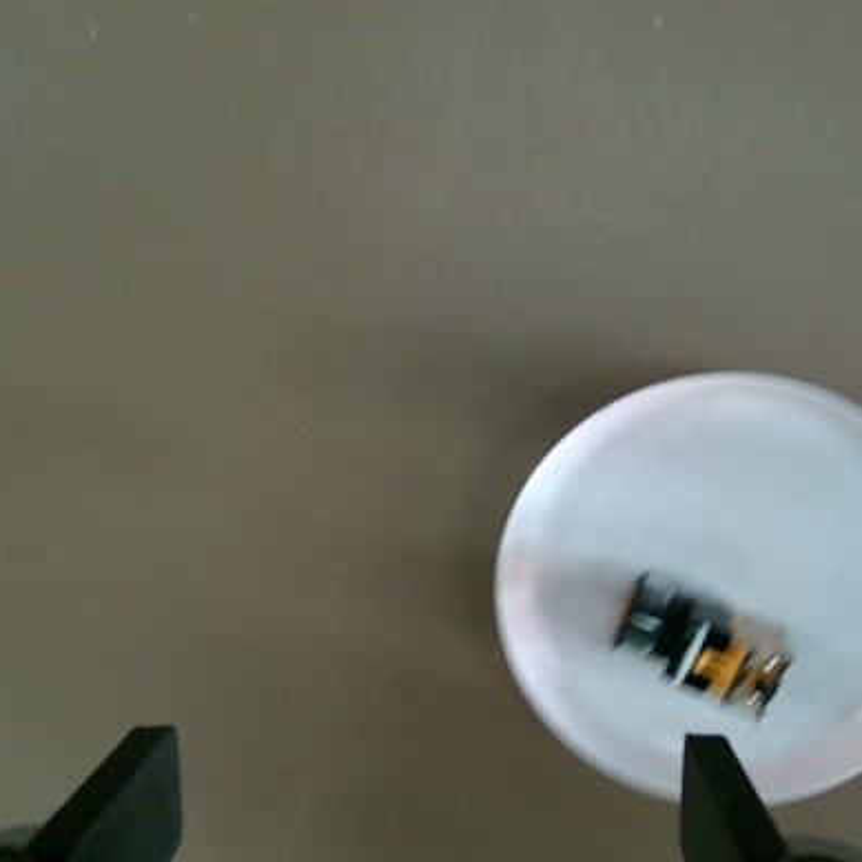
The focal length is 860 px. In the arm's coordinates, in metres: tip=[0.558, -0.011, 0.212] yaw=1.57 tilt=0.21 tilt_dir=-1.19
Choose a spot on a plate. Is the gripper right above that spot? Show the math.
Plate: at (752, 488)
Spot straight below the gripper: (558, 491)
Error right in the image ≈ 0.079 m
Error up in the image ≈ 0.003 m
Image right, in the arm's axes = (cos(yaw), sin(yaw)) = (cos(1.57), sin(1.57)) = (0.001, 1.000)
Image up, in the arm's axes = (-sin(yaw), cos(yaw)) = (-1.000, 0.001)
Move = error right · image right + error up · image up = 0.079 · (0.001, 1.000) + 0.003 · (-1.000, 0.001) = (-0.003, 0.079) m
Goal = tip + move = (0.558, -0.011) + (-0.003, 0.079) = (0.555, 0.068) m
Distance to move = √((-0.003)² + 0.079²) = 0.079 m
Lined up (within 0.02 m)? 0.079 ≥ 0.02, so no
